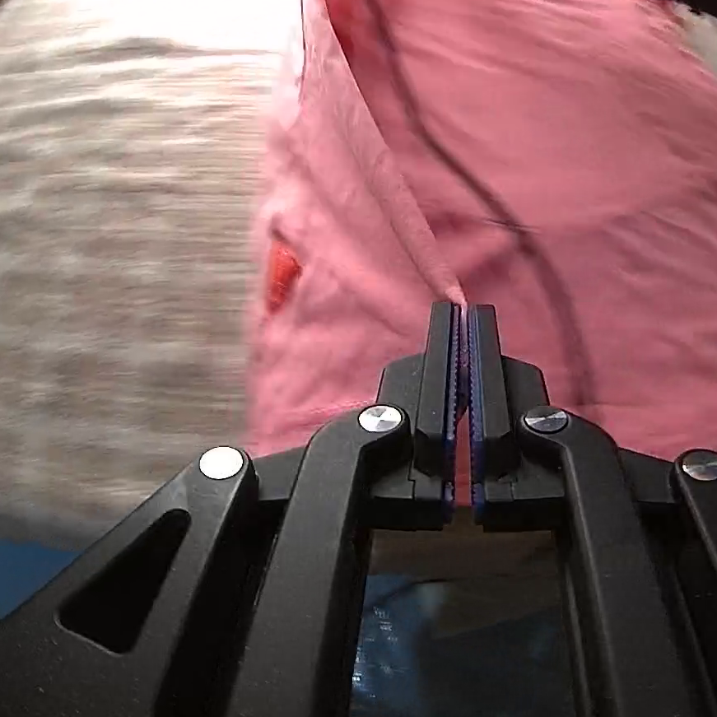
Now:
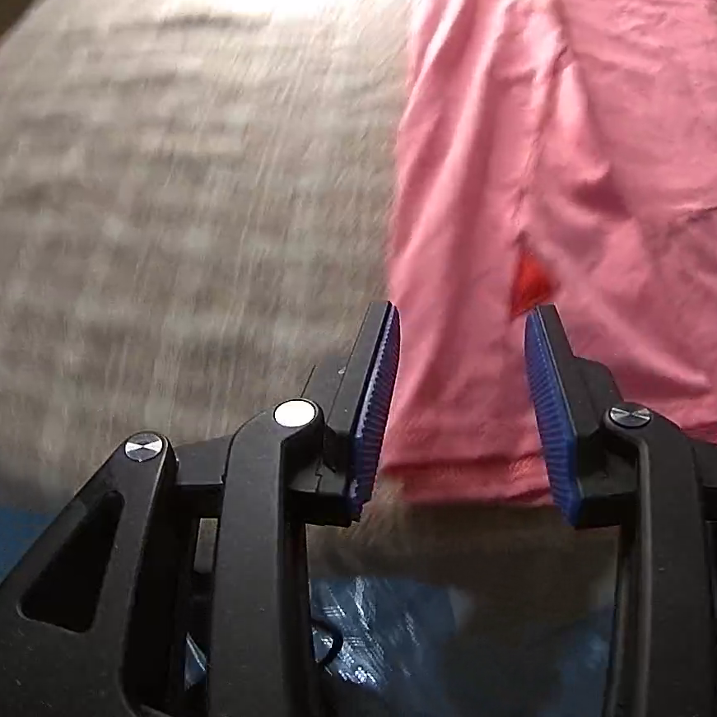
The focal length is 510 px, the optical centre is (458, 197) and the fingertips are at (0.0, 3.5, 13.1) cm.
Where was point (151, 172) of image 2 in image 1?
[101, 202]
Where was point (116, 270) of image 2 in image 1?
[74, 301]
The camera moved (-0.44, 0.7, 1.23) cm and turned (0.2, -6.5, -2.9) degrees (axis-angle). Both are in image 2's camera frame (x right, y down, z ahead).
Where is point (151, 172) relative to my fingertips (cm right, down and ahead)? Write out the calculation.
Match in image 1: (101, 202)
Lens distortion: too large to triangulate
Estimated depth ≈ 20.9 cm
Right of the camera ≈ -14.5 cm
Down from the camera ≈ -1.2 cm
From the fingertips = (right, down, depth) − fingertips = (-14.5, -1.2, 20.9) − (0.0, 3.5, 13.1) = (-14.5, -4.7, 7.8) cm
Between the fingers? no
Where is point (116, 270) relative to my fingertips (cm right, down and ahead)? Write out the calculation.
Match in image 1: (74, 301)
Lens distortion: too large to triangulate
Estimated depth ≈ 17.4 cm
Right of the camera ≈ -14.1 cm
Down from the camera ≈ 3.0 cm
From the fingertips = (right, down, depth) − fingertips = (-14.1, 3.0, 17.4) − (0.0, 3.5, 13.1) = (-14.1, -0.5, 4.3) cm
Between the fingers? no
